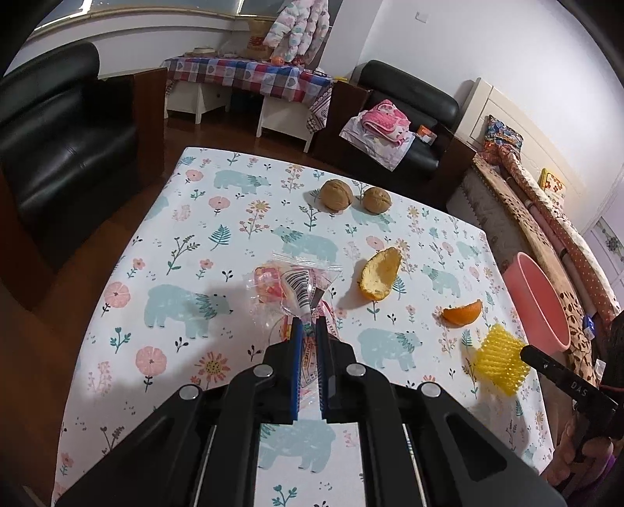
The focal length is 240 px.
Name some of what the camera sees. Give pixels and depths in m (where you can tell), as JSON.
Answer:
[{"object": "floral tablecloth", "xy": [187, 250], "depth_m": 0.187}, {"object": "clear plastic wrapper", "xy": [291, 291]}, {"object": "orange wedge", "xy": [462, 312], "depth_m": 0.211}, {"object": "curled orange peel", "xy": [378, 275], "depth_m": 0.222}, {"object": "pink bin", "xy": [536, 302]}]

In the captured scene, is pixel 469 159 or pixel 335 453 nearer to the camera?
pixel 335 453

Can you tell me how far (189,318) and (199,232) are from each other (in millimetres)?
85

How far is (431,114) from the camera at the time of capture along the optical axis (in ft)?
4.480

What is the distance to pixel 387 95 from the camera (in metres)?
1.367

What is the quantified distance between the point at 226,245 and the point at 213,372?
0.110 meters

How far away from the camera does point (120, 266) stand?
0.148m

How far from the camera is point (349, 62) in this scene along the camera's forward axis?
135.7 cm

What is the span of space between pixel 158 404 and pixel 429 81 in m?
2.247

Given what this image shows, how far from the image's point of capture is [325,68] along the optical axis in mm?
1437

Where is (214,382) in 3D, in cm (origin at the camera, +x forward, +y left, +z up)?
(13.1, 6.1, -7.5)

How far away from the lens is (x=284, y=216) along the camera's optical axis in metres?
0.247

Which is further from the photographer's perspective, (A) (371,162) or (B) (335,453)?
(A) (371,162)

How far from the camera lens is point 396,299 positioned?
0.728 ft

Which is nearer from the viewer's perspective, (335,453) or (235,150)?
(335,453)

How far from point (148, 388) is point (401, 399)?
0.472 feet

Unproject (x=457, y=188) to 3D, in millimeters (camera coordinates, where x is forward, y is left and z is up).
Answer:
(1254, -926, 475)

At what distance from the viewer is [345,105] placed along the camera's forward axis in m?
1.126
